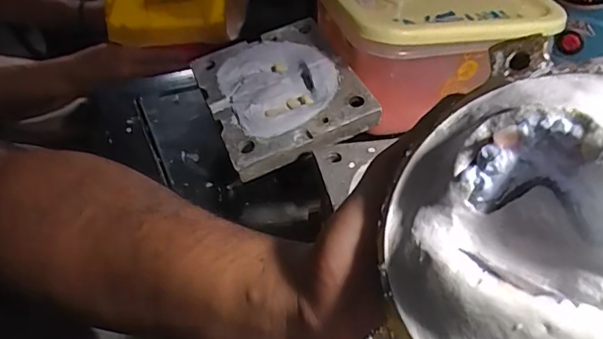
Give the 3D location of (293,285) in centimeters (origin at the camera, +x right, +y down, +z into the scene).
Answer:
(-0.3, 4.5, 18.5)

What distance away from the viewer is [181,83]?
471mm

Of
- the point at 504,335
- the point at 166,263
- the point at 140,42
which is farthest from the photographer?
the point at 140,42

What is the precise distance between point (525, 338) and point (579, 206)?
0.041m

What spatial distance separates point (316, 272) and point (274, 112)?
19.8cm

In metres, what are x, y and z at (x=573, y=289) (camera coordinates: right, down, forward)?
(0.075, 0.033, 0.132)

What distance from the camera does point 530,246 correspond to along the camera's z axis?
0.143 m

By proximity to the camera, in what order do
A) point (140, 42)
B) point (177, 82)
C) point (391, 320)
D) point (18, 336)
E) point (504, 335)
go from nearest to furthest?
1. point (504, 335)
2. point (391, 320)
3. point (177, 82)
4. point (140, 42)
5. point (18, 336)

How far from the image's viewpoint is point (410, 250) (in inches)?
5.94

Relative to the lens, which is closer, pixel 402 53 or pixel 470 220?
pixel 470 220

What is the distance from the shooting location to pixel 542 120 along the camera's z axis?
0.135 m

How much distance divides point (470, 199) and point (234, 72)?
281 millimetres

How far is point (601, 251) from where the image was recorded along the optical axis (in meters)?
0.129

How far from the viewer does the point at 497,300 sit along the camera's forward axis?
129mm

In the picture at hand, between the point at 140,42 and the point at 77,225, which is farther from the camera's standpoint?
the point at 140,42

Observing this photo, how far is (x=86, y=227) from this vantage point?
25.3cm

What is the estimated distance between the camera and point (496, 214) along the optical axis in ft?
0.490

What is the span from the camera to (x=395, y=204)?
0.163 meters

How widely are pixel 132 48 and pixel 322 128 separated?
1.504 ft

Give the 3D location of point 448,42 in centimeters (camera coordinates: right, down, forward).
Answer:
(10.5, -9.1, 34.3)

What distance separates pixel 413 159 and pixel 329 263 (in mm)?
47

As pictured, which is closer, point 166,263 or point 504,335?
point 504,335

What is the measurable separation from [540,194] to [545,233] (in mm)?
12
